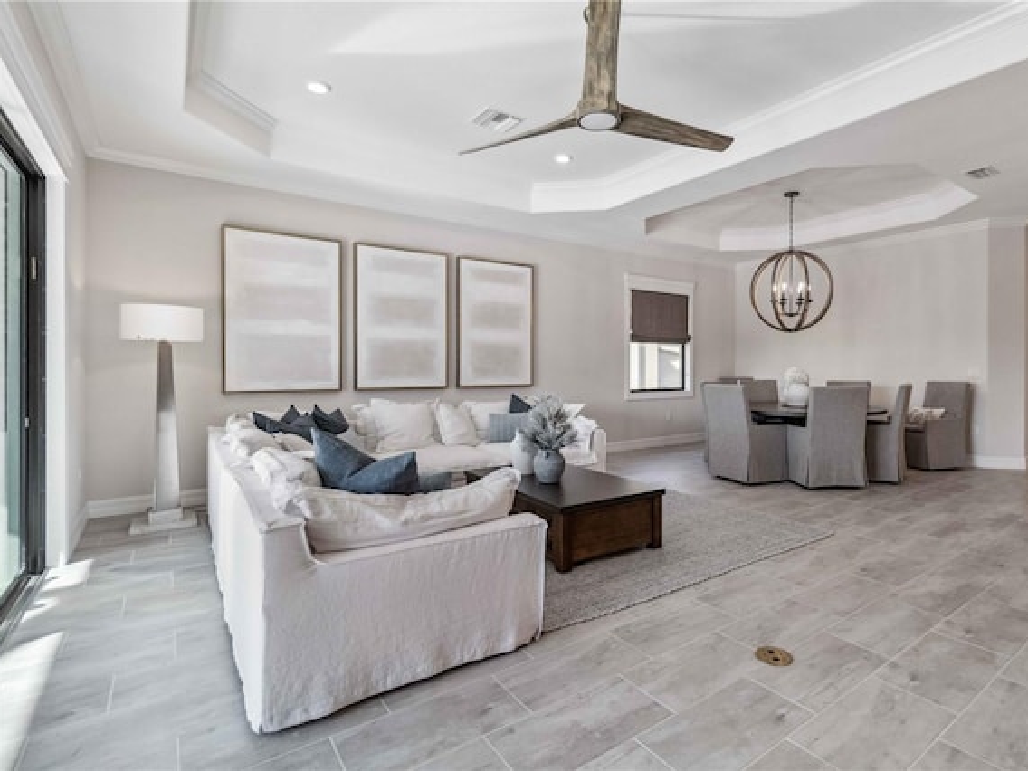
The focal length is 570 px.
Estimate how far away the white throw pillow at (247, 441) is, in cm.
316.0
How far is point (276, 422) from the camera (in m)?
4.512
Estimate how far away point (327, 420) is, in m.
4.674
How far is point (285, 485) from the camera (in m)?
2.230
